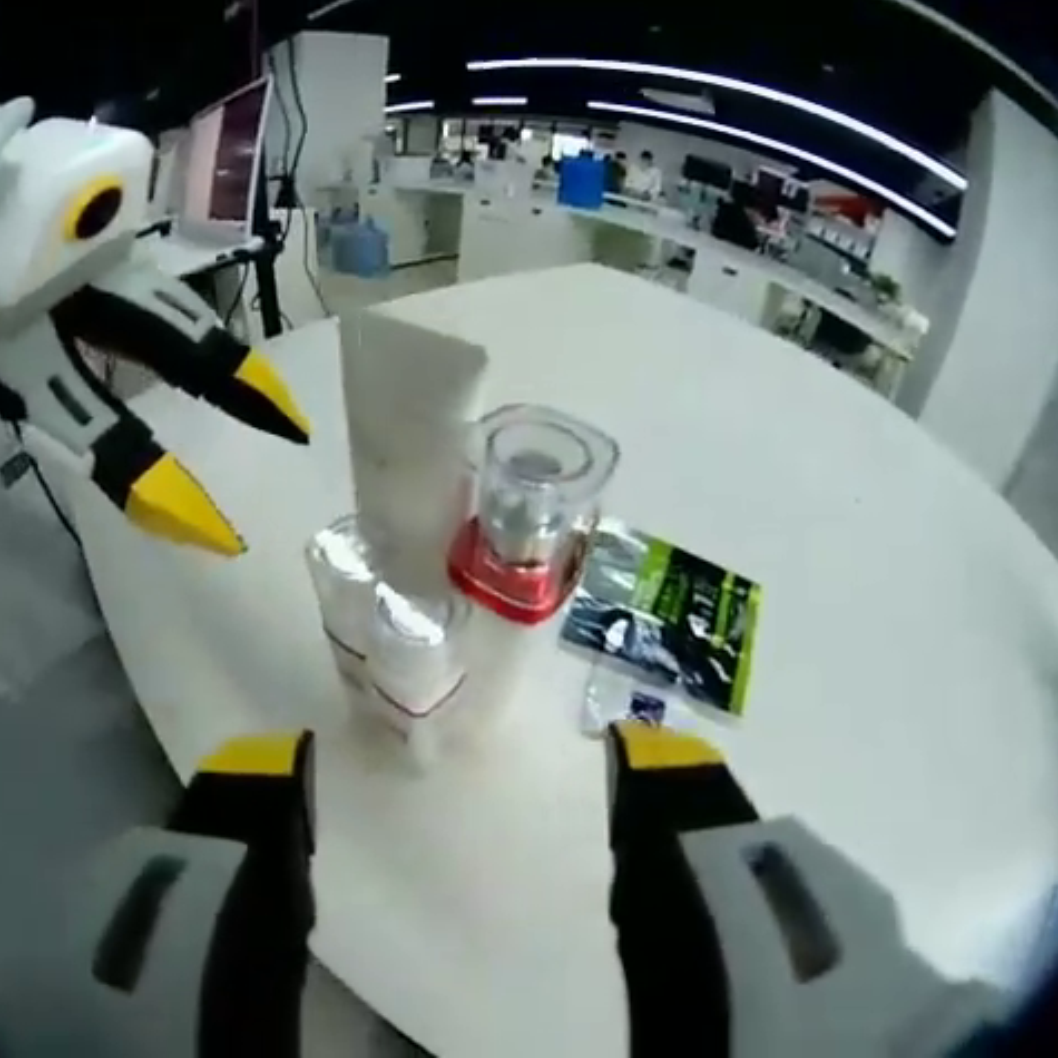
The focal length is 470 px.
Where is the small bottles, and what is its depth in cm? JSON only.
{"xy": [381, 624], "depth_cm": 13.3}
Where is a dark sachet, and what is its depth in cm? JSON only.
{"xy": [673, 613], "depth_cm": 27.7}
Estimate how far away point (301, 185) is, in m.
3.12
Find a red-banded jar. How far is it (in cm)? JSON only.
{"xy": [531, 535], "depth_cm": 12.6}
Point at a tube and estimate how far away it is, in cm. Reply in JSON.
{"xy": [406, 446], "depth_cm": 14.0}
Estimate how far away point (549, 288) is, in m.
0.79
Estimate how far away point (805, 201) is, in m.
2.65
